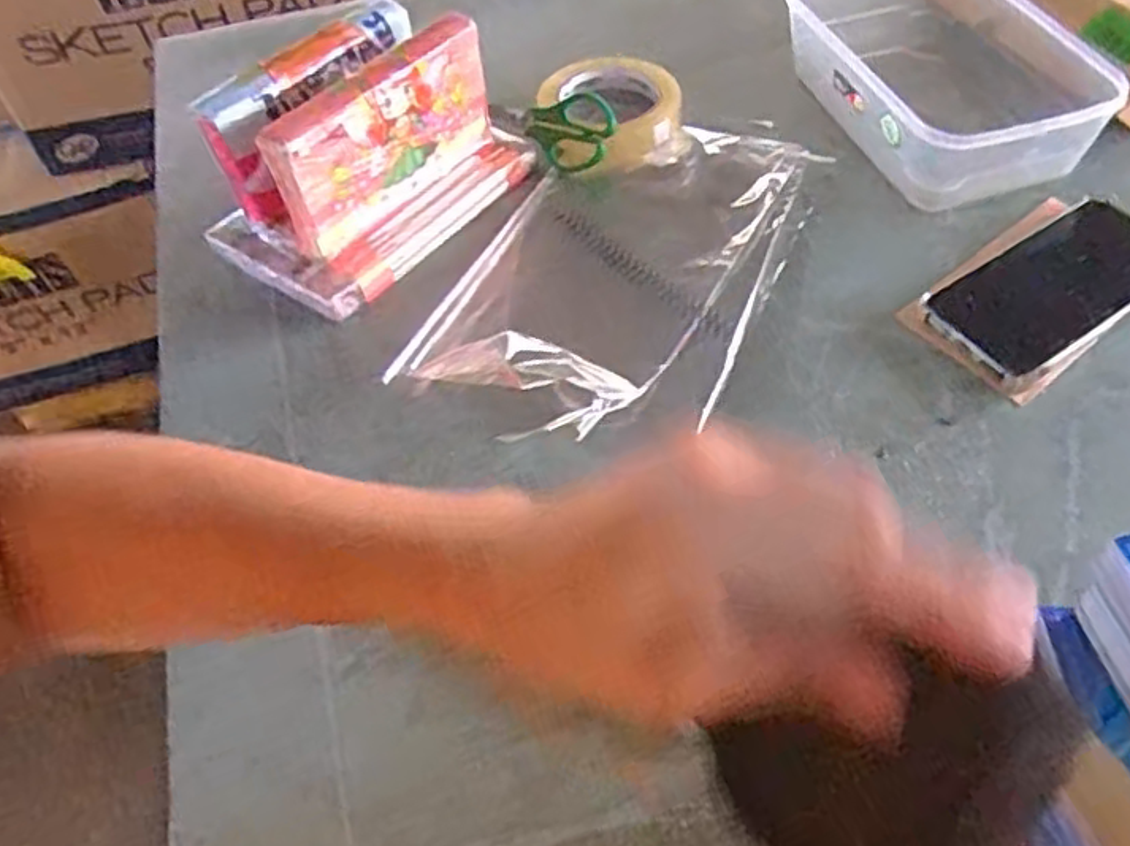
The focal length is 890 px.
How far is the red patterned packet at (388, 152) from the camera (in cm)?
55.2
